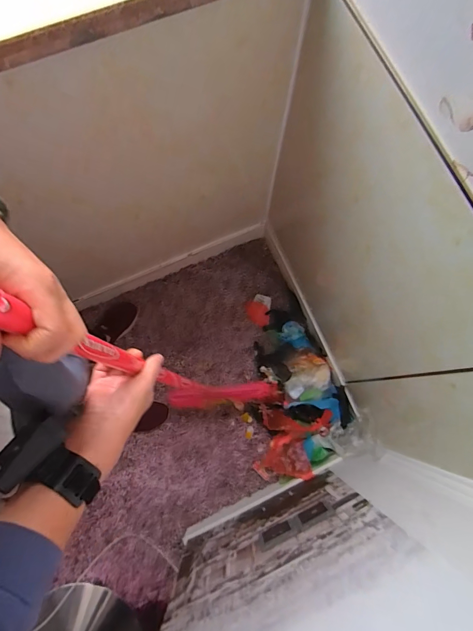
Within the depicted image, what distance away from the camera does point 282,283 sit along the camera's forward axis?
126.6cm

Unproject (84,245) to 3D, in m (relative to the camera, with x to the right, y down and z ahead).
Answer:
(-0.420, -0.193, 0.983)

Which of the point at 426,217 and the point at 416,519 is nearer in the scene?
the point at 426,217

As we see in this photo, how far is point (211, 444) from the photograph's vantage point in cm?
117.0

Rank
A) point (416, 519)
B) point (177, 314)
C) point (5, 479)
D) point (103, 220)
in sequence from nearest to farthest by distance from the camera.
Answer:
point (5, 479)
point (416, 519)
point (103, 220)
point (177, 314)

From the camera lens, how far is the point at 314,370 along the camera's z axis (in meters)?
1.154

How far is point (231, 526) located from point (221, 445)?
0.242 meters

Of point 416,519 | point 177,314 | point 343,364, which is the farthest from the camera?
point 177,314

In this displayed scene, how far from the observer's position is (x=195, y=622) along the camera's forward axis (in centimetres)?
60.9

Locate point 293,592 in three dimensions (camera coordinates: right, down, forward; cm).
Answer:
(9.1, 43.9, 56.7)

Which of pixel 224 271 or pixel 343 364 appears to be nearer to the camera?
pixel 343 364

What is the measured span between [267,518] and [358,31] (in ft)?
3.265

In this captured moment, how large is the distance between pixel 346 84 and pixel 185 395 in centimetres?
83.2

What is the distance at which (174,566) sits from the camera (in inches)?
43.44

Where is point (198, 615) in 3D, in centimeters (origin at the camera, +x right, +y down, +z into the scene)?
(-6.6, 52.9, 63.1)

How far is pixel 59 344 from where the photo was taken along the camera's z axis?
263mm

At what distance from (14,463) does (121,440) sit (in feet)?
0.325

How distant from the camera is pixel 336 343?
3.868ft

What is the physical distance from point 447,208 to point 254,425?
901 mm

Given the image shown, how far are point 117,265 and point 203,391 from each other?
0.476 m

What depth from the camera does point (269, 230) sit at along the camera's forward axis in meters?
1.253

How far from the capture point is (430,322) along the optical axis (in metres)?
0.586

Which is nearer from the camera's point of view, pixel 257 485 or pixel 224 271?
pixel 257 485
